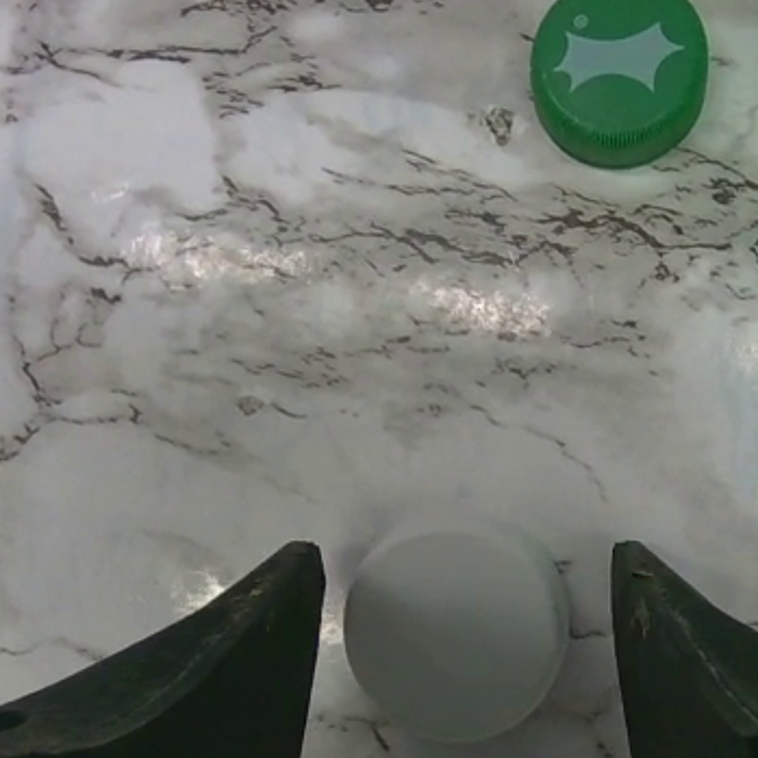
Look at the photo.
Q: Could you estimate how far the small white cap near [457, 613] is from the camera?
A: Around 14.5 centimeters.
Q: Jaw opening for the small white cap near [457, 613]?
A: Around 3.8 centimeters.
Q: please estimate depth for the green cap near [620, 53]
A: Around 13.7 centimeters.
